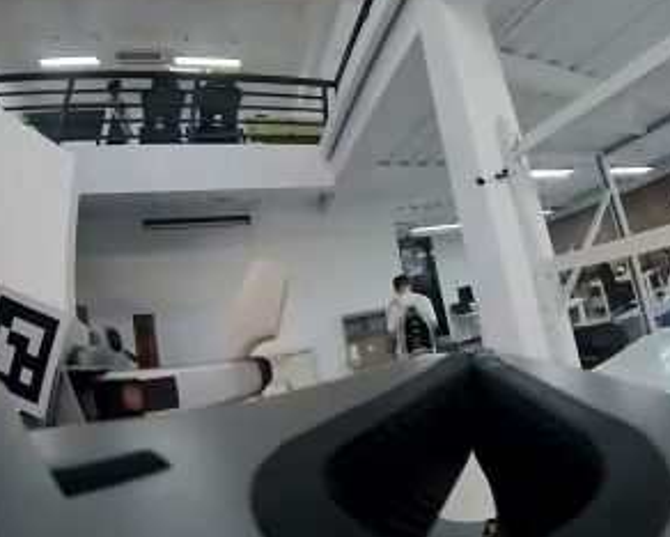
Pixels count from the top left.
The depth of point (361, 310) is 185.3 in.
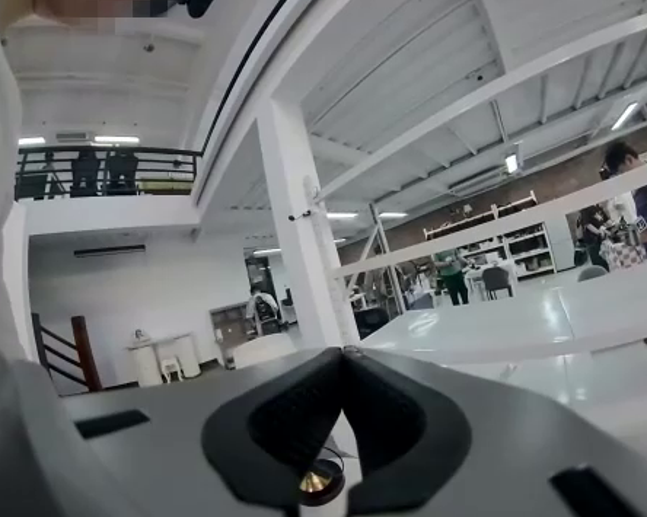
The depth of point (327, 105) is 68.0 in.
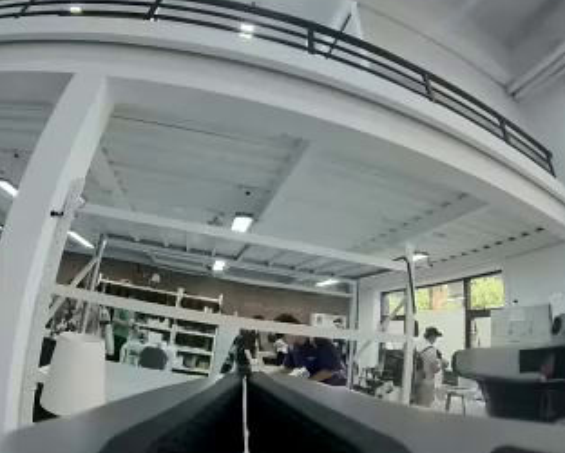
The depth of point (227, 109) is 62.5 in.
